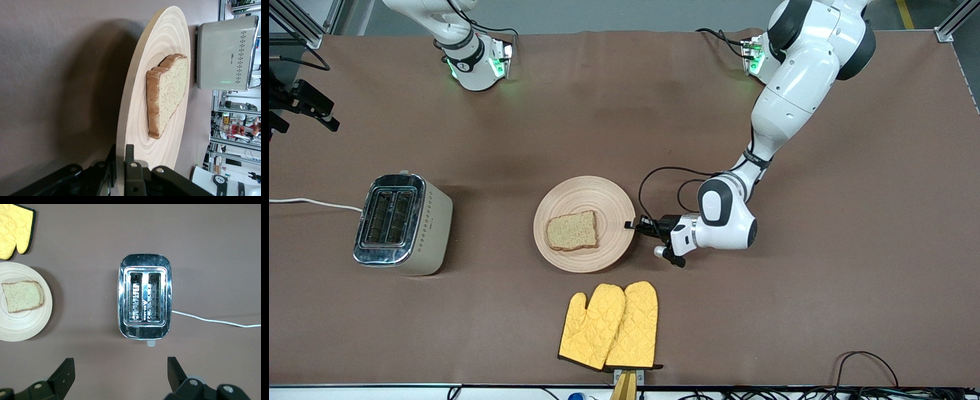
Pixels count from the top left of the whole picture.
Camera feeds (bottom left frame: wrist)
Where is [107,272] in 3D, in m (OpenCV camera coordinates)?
(-0.096, -0.121, 0.630)

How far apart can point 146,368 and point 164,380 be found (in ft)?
0.29

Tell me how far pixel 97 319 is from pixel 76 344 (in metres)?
0.13

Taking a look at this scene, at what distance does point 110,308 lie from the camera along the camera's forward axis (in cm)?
63.2

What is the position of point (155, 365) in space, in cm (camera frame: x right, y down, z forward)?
(9.5, 25.1, 63.2)

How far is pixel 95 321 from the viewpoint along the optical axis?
24.96 inches

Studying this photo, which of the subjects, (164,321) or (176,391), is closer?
(176,391)

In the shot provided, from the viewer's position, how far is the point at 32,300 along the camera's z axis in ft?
2.02

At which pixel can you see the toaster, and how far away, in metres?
[144, 302], 0.448 metres

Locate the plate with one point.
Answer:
[24,326]

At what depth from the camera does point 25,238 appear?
2.025 feet

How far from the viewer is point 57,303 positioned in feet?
2.10

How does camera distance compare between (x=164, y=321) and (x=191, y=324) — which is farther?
(x=191, y=324)

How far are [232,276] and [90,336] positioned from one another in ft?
2.01

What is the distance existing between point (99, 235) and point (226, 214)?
0.51 meters

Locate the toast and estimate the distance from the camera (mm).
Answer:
(22, 296), 619 mm

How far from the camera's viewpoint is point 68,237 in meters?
0.63

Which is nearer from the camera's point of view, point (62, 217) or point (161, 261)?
point (161, 261)

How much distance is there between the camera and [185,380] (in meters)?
0.11

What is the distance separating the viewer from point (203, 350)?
627 mm
